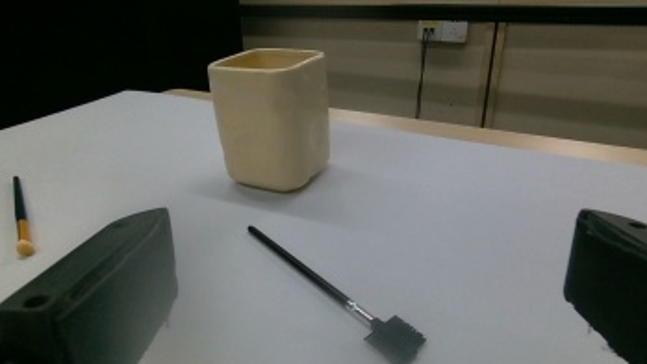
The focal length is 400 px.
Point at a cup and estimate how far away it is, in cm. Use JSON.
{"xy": [269, 84], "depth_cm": 30.7}
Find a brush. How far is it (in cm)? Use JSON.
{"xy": [395, 338], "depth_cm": 21.4}
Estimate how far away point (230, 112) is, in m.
0.333
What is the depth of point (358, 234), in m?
0.302
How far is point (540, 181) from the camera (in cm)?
35.8
